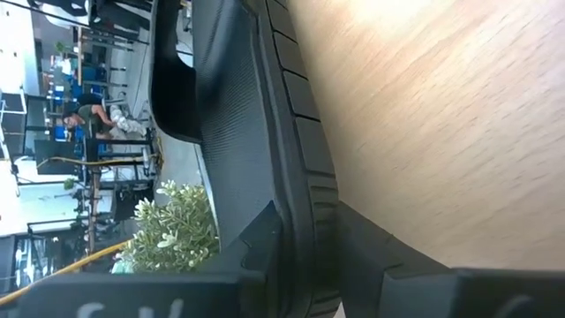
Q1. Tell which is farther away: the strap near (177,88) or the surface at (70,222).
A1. The surface at (70,222).

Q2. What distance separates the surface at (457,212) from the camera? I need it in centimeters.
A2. 9.9 centimetres.

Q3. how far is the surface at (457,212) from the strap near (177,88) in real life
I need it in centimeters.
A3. 17.9 centimetres.

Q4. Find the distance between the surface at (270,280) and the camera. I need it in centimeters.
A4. 6.5 centimetres.

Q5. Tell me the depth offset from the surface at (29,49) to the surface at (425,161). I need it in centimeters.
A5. -361.2 centimetres.

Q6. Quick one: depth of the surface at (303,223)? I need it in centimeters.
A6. 8.9 centimetres.

